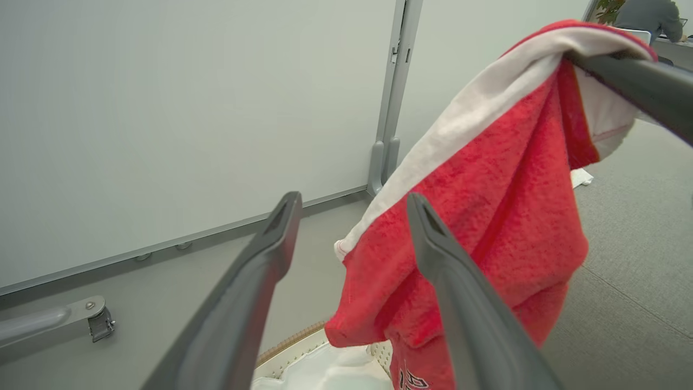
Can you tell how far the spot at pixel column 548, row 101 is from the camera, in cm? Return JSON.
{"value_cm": 12.8}
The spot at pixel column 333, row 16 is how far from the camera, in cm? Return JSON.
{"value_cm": 55.4}
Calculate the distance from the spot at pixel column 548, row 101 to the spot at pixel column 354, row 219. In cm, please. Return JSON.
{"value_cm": 75.6}
